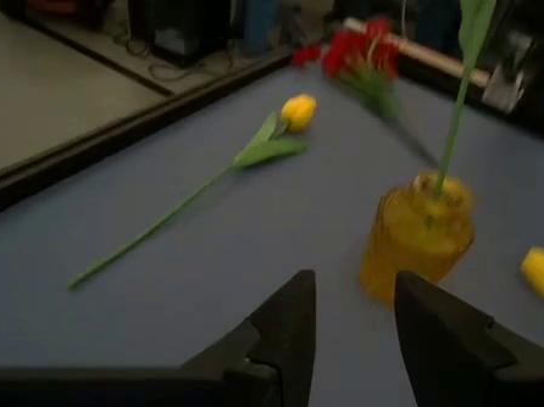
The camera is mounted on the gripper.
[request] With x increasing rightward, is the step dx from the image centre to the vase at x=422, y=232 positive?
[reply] yes
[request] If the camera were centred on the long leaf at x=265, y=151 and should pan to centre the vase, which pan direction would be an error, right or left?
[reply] left
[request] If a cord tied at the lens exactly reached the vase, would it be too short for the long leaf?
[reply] yes
